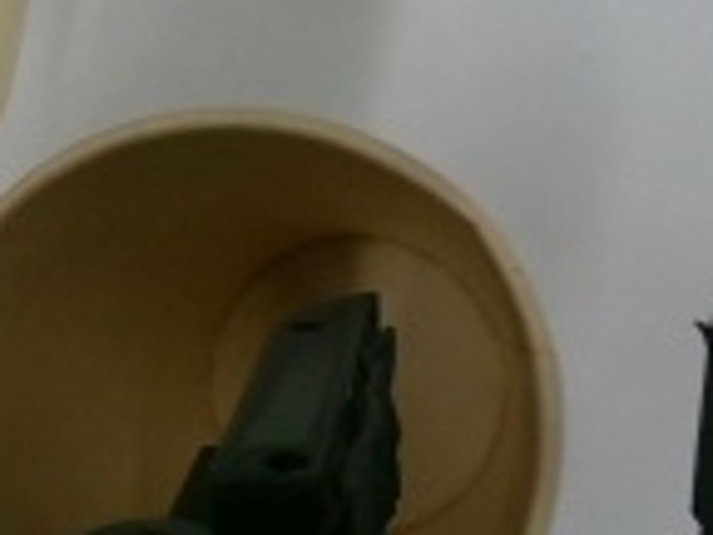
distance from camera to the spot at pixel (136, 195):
5 inches.
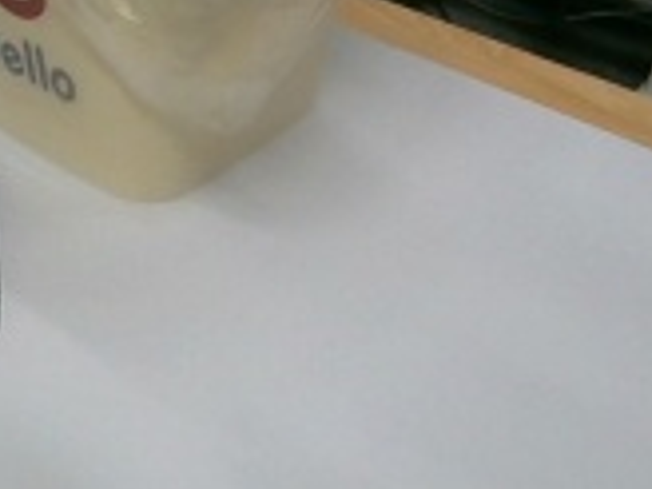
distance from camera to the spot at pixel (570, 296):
14 inches.
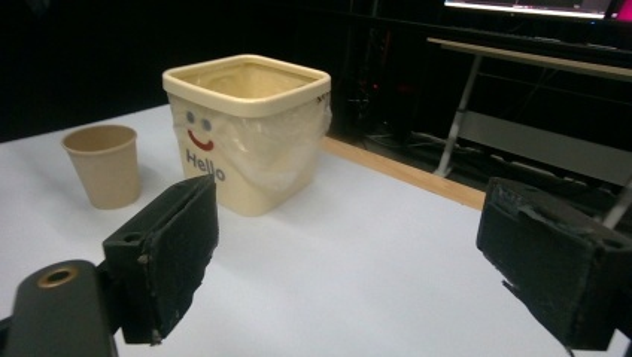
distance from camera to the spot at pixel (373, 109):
85 inches.
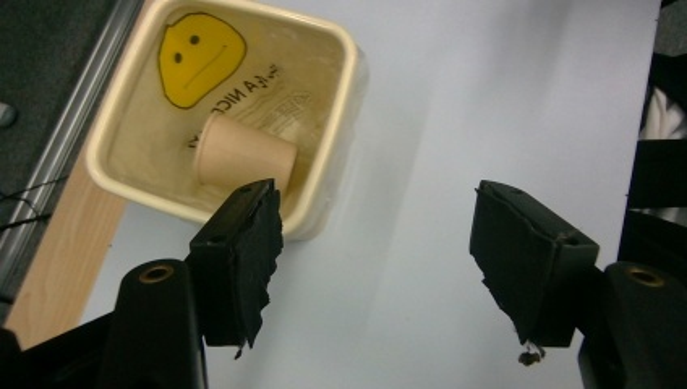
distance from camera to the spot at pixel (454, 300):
14 inches.
